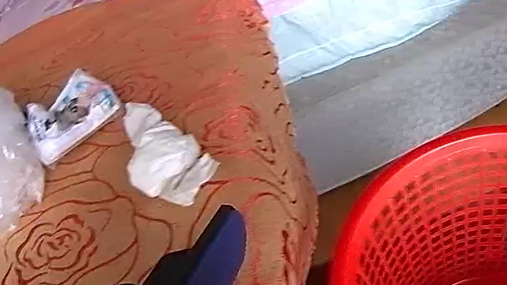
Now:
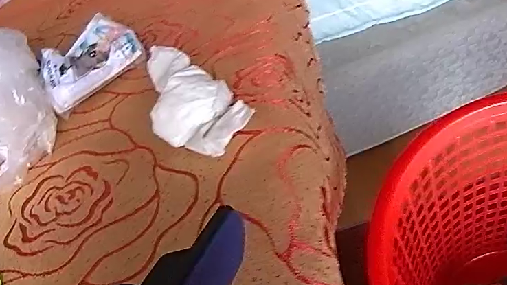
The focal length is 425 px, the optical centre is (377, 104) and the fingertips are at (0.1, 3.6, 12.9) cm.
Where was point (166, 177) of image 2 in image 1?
[144, 224]
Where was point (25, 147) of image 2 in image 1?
[16, 197]
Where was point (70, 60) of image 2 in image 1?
[54, 115]
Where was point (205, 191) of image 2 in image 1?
[178, 237]
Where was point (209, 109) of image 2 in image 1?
[179, 162]
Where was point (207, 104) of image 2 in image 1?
[178, 158]
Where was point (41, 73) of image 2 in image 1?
[28, 127]
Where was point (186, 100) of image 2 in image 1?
[158, 155]
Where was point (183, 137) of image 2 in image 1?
[157, 189]
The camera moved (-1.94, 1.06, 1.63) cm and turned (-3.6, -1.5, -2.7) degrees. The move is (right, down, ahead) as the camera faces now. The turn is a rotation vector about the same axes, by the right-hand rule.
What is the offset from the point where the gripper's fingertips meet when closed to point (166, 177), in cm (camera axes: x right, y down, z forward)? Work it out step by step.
In image 1: (144, 224)
Lens distortion: too large to triangulate
Estimated depth ≈ 18.8 cm
Right of the camera ≈ -10.4 cm
Down from the camera ≈ 3.6 cm
From the fingertips = (right, down, depth) - fingertips = (-10.4, 3.6, 18.8) - (0.1, 3.6, 12.9) = (-10.5, 0.0, 5.9) cm
Would the fingertips close on that exact spot? no
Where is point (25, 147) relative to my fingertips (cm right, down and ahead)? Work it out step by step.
In image 1: (16, 197)
Lens distortion: too large to triangulate
Estimated depth ≈ 17.6 cm
Right of the camera ≈ -19.8 cm
Down from the camera ≈ 2.4 cm
From the fingertips = (right, down, depth) - fingertips = (-19.8, 2.4, 17.6) - (0.1, 3.6, 12.9) = (-19.9, -1.2, 4.7) cm
Would the fingertips close on that exact spot? no
